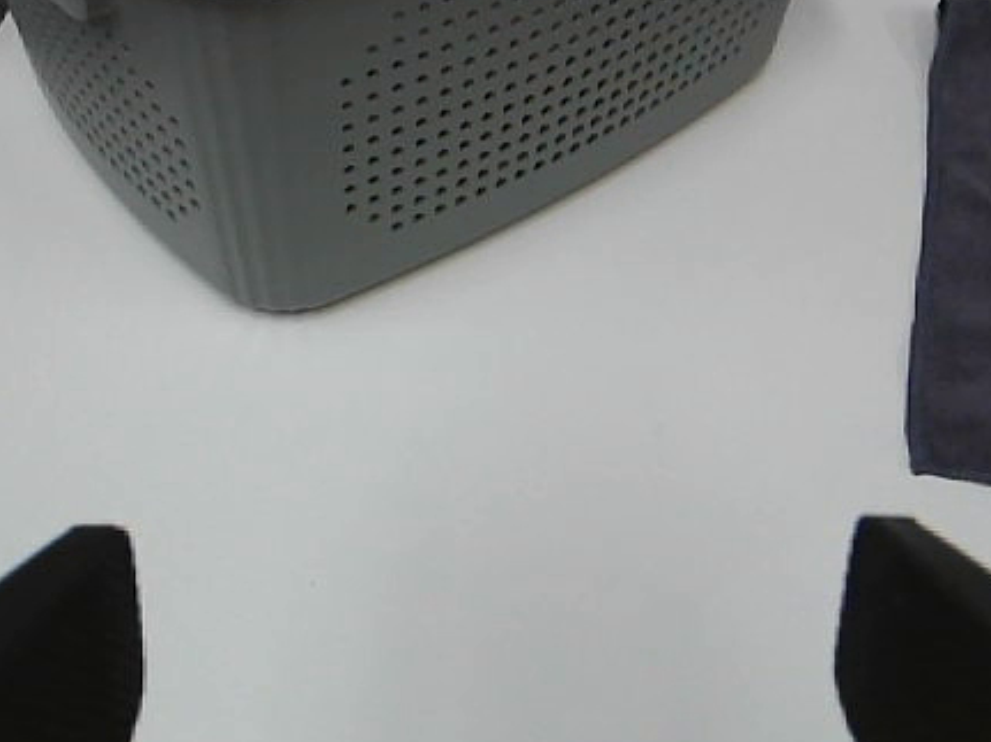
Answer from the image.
Prompt: fingertips to the basket near (332, 79), forward component along the gripper's axis only, in centimetres?
Response: 28.3

Prompt: For alignment with the basket near (332, 79), how should the TCP move across and up or down in its own frame, in centimetres?
Response: left by 4.8, up by 0.8

